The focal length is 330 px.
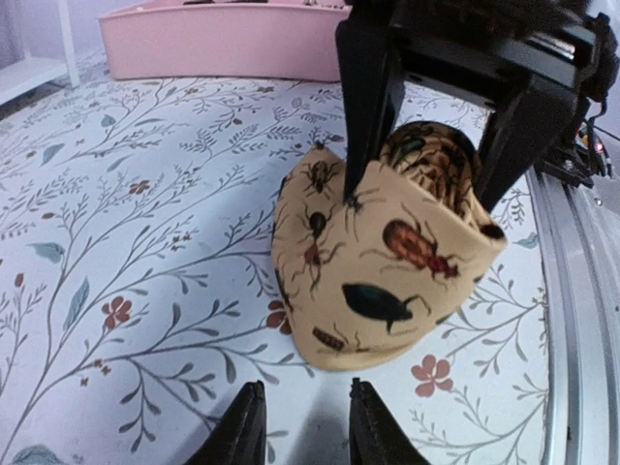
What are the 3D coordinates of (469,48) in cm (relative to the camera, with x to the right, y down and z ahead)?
(5.4, -5.9, 9.0)

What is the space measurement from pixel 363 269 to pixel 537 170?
9.95 inches

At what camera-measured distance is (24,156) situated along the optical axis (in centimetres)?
20.5

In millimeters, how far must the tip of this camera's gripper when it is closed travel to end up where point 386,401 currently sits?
33

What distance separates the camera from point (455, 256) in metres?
0.085

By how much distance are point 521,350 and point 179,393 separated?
0.473 ft

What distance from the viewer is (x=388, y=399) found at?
0.107 m

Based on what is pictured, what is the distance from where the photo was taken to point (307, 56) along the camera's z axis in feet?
1.033

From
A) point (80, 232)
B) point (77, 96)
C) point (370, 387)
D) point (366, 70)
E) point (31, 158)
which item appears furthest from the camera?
point (77, 96)

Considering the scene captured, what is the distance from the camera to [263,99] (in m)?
0.289

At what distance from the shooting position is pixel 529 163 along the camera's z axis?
0.095 metres

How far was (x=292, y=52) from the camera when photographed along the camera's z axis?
311 millimetres

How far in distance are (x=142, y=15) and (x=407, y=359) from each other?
14.90 inches

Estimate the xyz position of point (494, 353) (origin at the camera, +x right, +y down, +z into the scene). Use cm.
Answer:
(8.2, 5.4, 12.1)

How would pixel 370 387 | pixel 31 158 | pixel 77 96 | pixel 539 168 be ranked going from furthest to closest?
pixel 77 96 > pixel 539 168 > pixel 31 158 > pixel 370 387

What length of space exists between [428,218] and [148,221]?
5.56 inches

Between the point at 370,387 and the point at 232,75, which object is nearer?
the point at 370,387

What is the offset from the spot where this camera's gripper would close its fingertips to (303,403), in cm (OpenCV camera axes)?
(-0.1, 0.9, 1.1)

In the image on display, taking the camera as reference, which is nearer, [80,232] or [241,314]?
[241,314]

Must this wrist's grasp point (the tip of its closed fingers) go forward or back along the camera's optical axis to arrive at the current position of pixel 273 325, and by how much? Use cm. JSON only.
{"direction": "forward", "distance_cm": 3.3}

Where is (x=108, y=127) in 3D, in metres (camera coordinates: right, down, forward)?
(-0.170, -0.086, 0.240)

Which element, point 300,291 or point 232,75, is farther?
point 232,75

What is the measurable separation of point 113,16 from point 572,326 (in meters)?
0.467

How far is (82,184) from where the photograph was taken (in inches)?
7.14

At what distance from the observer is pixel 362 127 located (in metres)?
0.116

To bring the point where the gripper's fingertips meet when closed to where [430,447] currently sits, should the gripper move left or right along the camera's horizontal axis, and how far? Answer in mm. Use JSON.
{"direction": "right", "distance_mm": 43}

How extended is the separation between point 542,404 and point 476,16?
0.501ft
